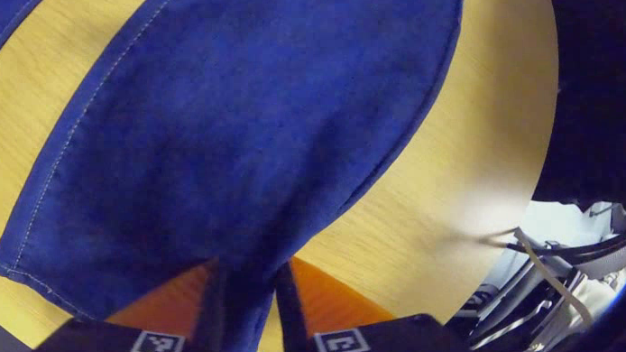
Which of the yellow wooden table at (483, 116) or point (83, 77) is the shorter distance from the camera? point (83, 77)
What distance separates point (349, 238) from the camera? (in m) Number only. 0.159
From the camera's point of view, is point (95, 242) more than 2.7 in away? yes
